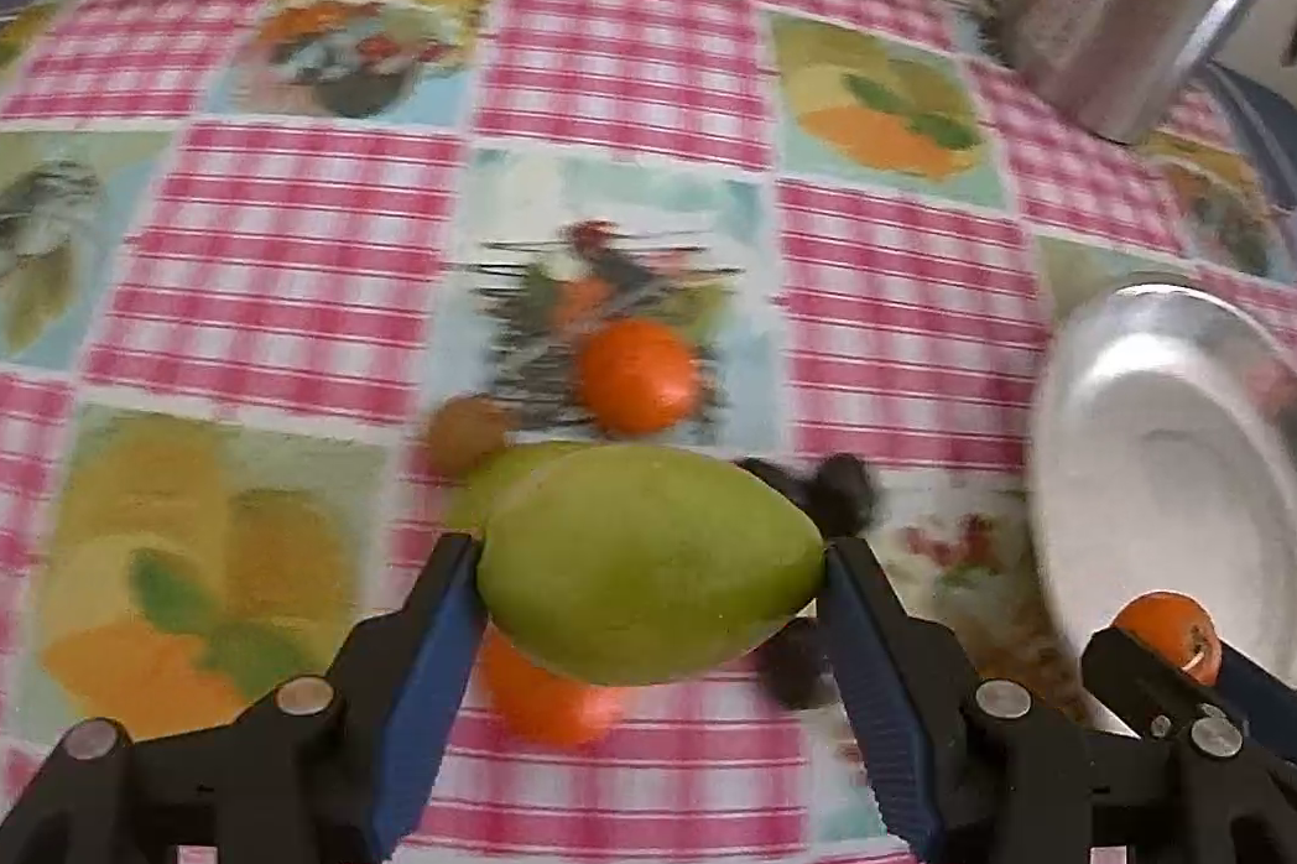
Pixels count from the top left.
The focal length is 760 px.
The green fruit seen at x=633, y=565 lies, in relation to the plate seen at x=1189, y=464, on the left side of it in the image.
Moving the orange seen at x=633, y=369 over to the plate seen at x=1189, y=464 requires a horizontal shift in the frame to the right.
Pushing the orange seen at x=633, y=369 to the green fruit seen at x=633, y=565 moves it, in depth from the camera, closer
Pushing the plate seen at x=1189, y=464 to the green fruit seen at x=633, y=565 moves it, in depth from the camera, closer
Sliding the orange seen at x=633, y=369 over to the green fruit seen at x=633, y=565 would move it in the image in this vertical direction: down.
